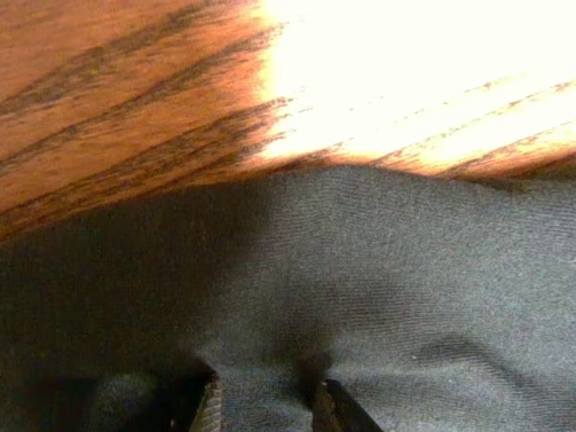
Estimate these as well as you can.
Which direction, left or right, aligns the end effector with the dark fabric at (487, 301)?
right
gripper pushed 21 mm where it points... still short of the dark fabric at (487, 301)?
No.
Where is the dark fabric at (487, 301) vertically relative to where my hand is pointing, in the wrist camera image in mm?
up: 18
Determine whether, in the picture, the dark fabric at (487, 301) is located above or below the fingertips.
Above.
